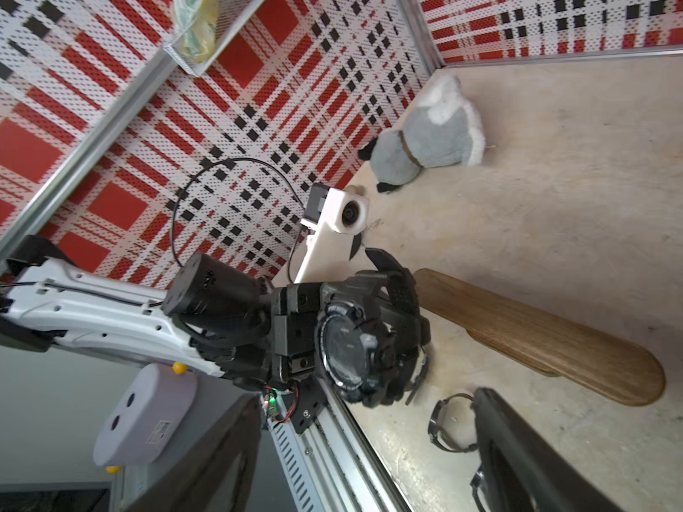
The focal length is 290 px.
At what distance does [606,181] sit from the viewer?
370 mm

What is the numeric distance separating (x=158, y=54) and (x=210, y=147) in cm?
15.7

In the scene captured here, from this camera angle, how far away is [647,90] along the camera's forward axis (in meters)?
0.390

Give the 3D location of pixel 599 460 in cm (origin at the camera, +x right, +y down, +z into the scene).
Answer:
(25.3, 18.6, 26.3)

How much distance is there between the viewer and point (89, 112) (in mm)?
504

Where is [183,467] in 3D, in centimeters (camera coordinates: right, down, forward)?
(-3.5, 4.4, 6.7)

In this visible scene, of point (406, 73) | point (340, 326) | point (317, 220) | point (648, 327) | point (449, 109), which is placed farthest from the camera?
point (406, 73)

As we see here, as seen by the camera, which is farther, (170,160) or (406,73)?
(406,73)

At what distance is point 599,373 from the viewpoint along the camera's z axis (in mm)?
235

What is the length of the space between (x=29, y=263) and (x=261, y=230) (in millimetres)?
439

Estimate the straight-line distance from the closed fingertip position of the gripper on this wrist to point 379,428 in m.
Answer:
0.370

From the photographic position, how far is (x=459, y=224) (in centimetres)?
48.7

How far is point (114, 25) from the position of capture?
0.478 metres

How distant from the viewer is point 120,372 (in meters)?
0.738

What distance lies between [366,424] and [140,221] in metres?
0.553

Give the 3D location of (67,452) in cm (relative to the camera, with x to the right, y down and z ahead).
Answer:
(-66.3, 44.6, 76.1)

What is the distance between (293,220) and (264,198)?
0.097 metres

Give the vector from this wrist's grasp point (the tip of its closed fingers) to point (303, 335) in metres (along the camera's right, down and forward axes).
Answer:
(-0.036, 0.007, 0.125)

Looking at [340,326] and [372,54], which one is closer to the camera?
[340,326]

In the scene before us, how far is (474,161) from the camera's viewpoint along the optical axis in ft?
1.518

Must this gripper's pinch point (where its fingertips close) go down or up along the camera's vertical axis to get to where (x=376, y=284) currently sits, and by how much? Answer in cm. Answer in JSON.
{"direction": "up", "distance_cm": 3.4}

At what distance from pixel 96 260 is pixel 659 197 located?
2.978ft

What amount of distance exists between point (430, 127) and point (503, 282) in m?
0.279

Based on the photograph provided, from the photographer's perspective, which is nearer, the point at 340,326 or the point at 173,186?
the point at 340,326

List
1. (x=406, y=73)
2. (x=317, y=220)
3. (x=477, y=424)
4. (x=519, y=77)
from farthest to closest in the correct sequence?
(x=406, y=73)
(x=519, y=77)
(x=317, y=220)
(x=477, y=424)

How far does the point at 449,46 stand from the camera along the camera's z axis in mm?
718

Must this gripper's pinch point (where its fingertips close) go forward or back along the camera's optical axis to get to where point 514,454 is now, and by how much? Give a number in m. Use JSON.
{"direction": "back", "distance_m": 0.027}
